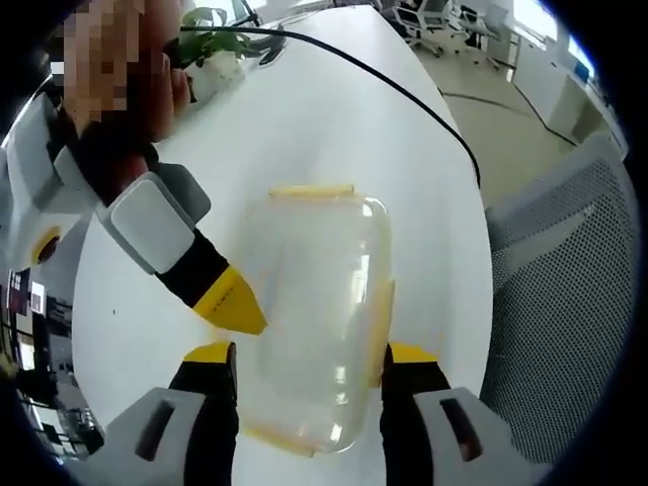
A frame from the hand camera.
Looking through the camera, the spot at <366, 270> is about 19.1 centimeters away.
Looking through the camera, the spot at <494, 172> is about 93.6 centimeters away.
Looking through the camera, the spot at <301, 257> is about 21.0 centimeters away.
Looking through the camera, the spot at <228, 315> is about 7.7 centimeters away.
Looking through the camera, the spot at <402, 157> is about 22.0 centimeters away.
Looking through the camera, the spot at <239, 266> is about 22.5 centimeters away.
